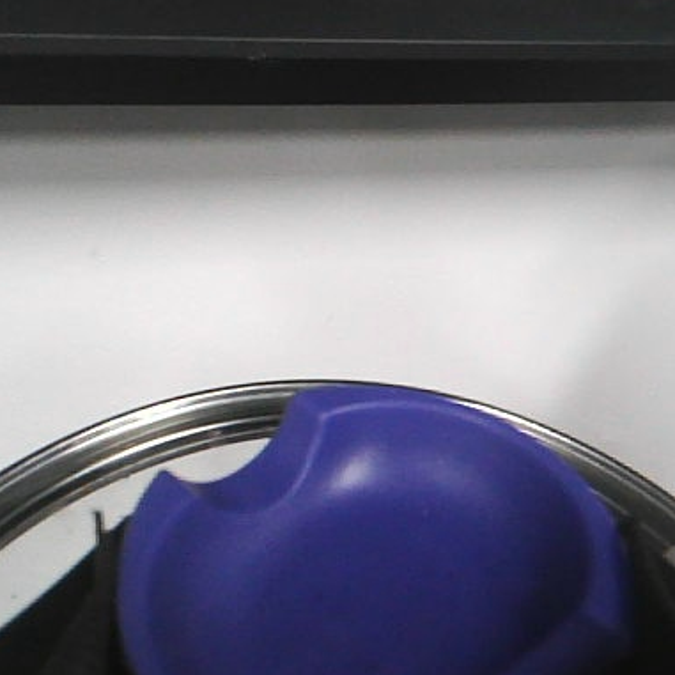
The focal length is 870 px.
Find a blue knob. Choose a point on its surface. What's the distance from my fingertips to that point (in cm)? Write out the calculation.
Where the fingertips would meet: at (377, 581), depth ≈ 11.6 cm
Blue knob: at (376, 612), depth ≈ 10.5 cm
Ahead = object depth - fingertip depth = 10.5 - 11.6 = -1.1 cm
Right of the fingertips ≈ 0.0 cm
Down from the fingertips ≈ 0.0 cm
Total distance = √(ahead² + right² + down²) = √((-1.1)² + 0.0² + 0.0²) = 1.1 cm
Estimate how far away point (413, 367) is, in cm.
42.8
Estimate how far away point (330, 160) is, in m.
0.378
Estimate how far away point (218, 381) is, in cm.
40.2
